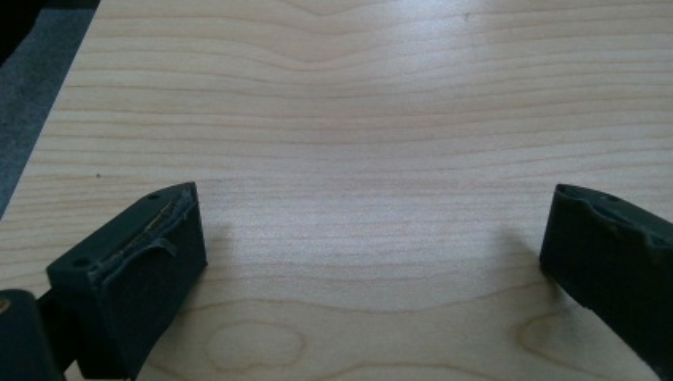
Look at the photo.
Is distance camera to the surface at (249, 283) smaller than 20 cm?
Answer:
Yes.
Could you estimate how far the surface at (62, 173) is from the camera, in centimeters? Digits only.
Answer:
10.8
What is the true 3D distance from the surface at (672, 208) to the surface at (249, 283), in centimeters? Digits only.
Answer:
12.4
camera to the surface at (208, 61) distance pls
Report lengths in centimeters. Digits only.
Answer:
12.7
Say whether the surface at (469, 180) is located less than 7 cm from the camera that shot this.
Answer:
No.
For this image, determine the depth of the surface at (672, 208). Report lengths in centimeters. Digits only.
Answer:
10.1
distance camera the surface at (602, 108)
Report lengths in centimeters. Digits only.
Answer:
11.6
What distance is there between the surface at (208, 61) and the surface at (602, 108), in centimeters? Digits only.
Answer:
13.9
